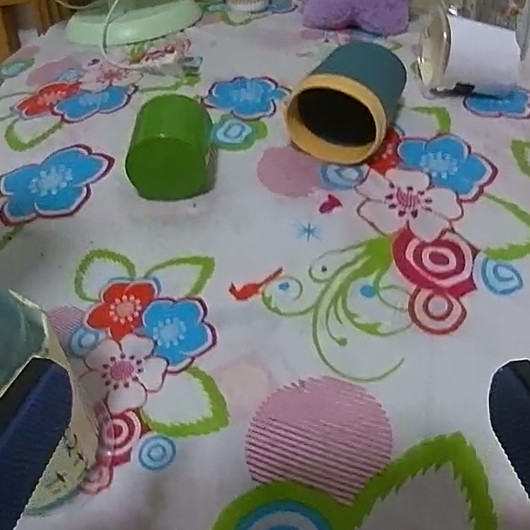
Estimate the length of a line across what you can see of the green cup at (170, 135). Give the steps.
Actual size ≈ 6.6 cm
Edge pixels: (170, 94), (170, 200)
Size in pixels = 200 - 94 = 106 px
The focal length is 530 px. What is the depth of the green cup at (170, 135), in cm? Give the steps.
Depth = focal length * actual size / size in pixels = 530 * 6.6 / 106 = 33.0 cm
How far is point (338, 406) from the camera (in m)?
0.209
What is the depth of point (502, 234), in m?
0.290
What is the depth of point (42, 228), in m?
0.304
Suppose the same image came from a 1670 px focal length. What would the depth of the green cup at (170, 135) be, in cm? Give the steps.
Depth = focal length * actual size / size in pixels = 1670 * 6.6 / 106 = 104.0 cm
